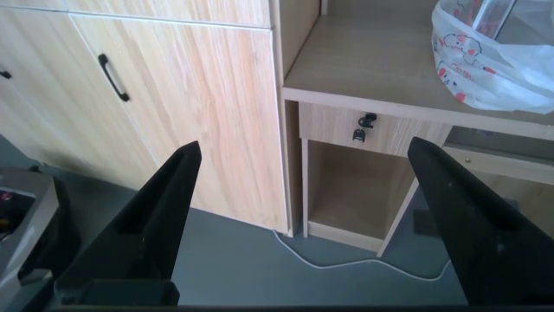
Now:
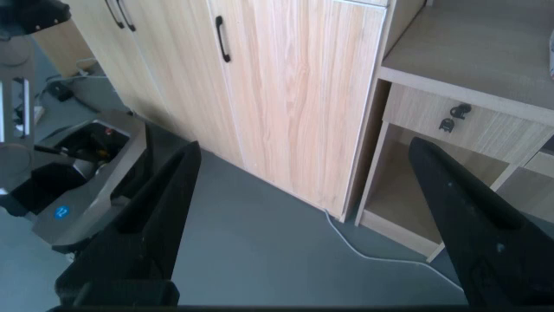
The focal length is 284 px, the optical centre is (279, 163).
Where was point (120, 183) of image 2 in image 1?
[31, 253]
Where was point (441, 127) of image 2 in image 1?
[354, 138]
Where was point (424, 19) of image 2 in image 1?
[321, 29]
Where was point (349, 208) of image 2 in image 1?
[293, 223]
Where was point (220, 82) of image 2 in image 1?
[126, 122]
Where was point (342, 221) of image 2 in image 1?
[291, 236]
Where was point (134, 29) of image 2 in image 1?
[9, 76]
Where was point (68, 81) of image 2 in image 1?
out of view
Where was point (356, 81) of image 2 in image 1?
[263, 105]
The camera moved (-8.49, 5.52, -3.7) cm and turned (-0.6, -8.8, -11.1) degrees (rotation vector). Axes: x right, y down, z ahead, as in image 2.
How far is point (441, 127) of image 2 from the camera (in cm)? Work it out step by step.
Match in image 1: (354, 138)
Lens distortion: small
With the camera's turn undone = (354, 138) rotated by (0.6, 8.8, 11.1) degrees = (407, 154)
Shift in x = 407 - 441 = -34 px
Pixels from centre = 407 - 279 = 128 px
Depth = (focal length * move right - pixels from centre * move ahead) / shift = (284 * (-8.49) - 128 * (-3.7)) / (-34) = (-2411.16 - (-473.6)) / (-34) = -1937.56 / (-34) = 57.0 cm
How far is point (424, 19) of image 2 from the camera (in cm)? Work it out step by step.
Match in image 1: (321, 29)
Lens distortion: small
With the camera's turn undone = (321, 29) rotated by (0.6, 8.8, 11.1) degrees = (394, 35)
Shift in x = 394 - 424 = -30 px
Pixels from centre = 394 - 279 = 115 px
Depth = (focal length * move right - pixels from centre * move ahead) / shift = (284 * (-8.49) - 115 * (-3.7)) / (-30) = (-2411.16 - (-425.5)) / (-30) = -1985.66 / (-30) = 66.2 cm
